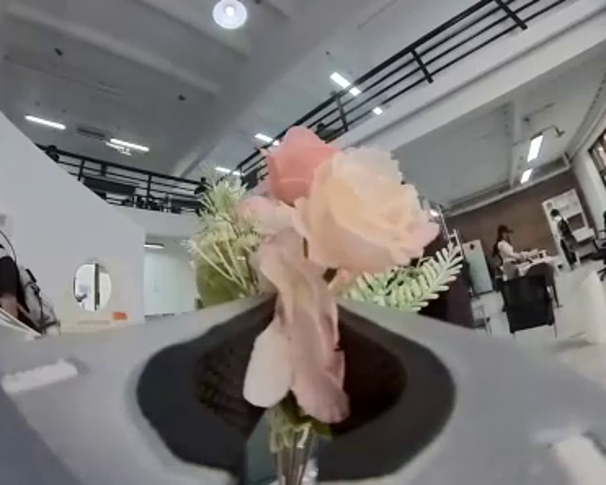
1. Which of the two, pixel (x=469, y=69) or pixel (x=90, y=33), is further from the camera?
pixel (x=90, y=33)
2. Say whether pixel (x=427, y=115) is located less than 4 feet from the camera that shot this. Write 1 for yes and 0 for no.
0
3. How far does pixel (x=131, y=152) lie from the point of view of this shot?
23.2 feet
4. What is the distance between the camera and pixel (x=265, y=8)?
11.9 feet
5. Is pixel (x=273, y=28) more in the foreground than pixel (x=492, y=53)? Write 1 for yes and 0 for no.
0
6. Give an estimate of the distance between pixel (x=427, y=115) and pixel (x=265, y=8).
14.1 feet
